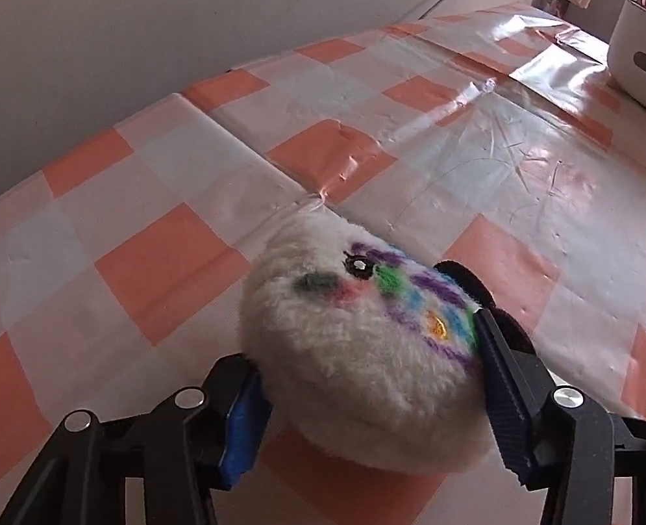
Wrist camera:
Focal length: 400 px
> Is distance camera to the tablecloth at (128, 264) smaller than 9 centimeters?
no
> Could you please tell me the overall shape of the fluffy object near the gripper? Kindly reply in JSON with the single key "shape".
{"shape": "rounded"}
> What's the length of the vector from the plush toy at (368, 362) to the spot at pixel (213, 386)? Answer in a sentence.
It comes to 3.8 centimeters.
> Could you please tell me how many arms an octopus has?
An octopus has eight arms.
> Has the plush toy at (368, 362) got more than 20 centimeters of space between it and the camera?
no
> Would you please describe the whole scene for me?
A fluffy, pale plush toy with an embroidered eye and colourful markings rests on a table, with a black gripper's jaws on either side of it. The table is covered with a shiny, creased cloth in a checked pattern of orange-red, pink and white. A plain grey wall is behind it, and part of a white object shows at the upper right edge.
